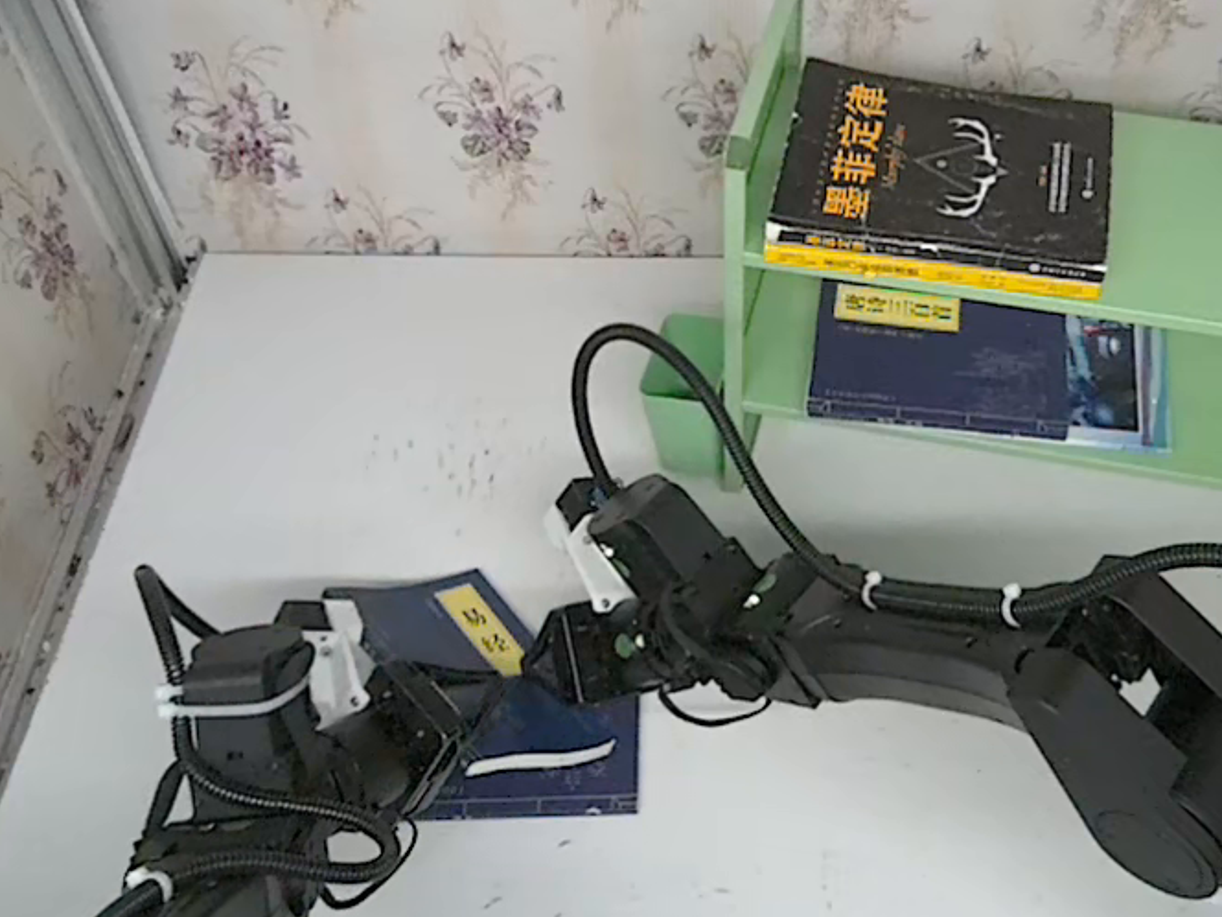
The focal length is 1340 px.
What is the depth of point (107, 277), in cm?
118.9
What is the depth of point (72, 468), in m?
1.122
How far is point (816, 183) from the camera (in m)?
0.855
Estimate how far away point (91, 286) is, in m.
1.157
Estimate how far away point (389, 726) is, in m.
0.788
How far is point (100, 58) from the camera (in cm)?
109.7
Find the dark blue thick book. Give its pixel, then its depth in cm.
(967, 361), 97.7 cm
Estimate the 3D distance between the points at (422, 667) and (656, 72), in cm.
56.7
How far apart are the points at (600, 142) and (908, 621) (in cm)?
66.1
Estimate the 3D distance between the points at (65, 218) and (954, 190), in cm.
74.4
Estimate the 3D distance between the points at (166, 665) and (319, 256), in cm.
64.0
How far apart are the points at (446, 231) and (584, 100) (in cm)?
19.1
